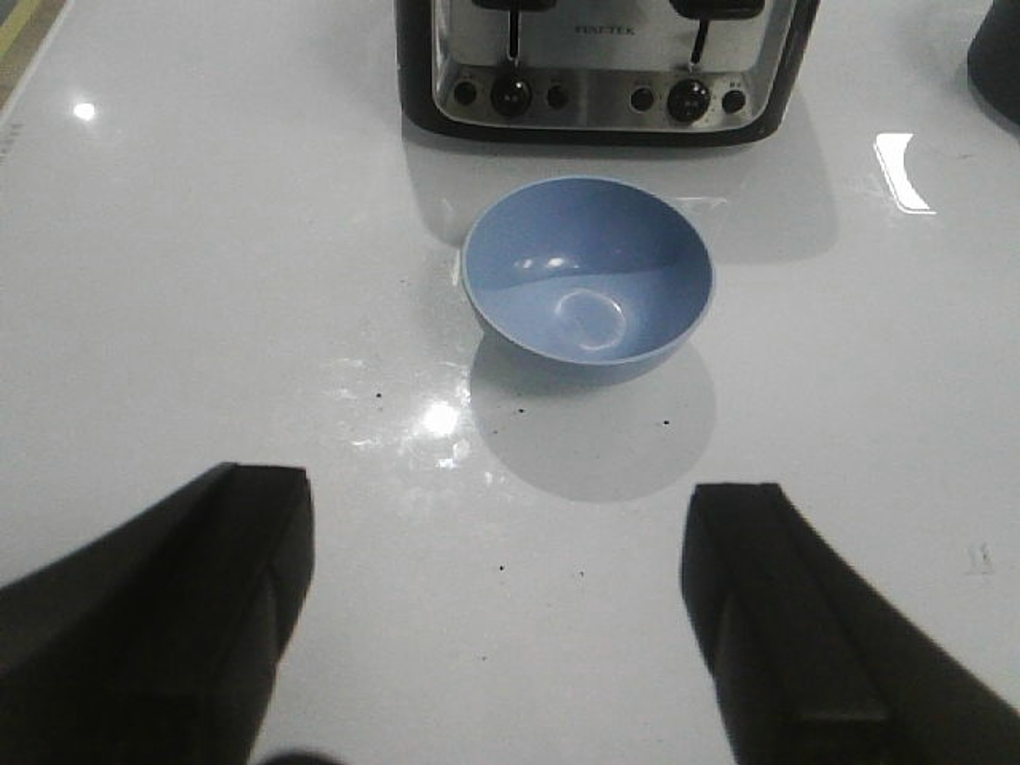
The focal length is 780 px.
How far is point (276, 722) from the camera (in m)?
0.33
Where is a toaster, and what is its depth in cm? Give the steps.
Position in the image: (660, 72)
Opposite edges: (399, 72), (796, 72)
Span in the image = 796 - 399 = 397 px
Real span: about 25.5 cm
Depth = focal length * real span / span in the image = 780 * 25.5 / 397 = 50.1 cm
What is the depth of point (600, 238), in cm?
47.3
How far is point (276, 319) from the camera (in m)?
0.46
